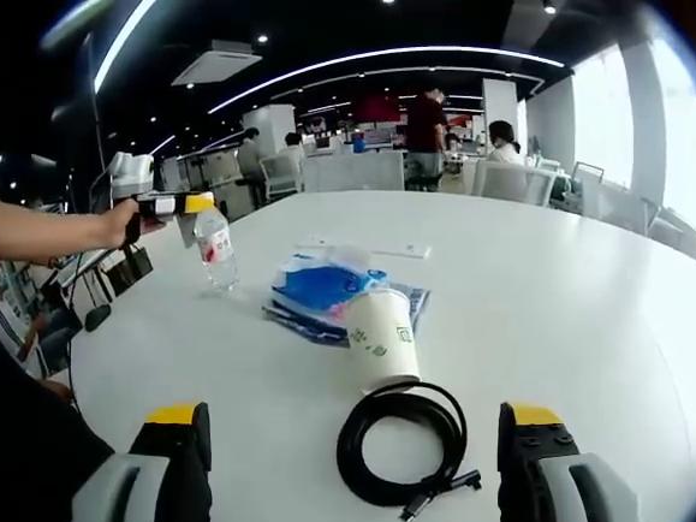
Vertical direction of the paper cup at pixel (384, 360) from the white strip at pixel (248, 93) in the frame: down
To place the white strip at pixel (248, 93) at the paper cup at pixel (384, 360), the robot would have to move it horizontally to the right in the image.
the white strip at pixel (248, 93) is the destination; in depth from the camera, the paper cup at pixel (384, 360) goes farther
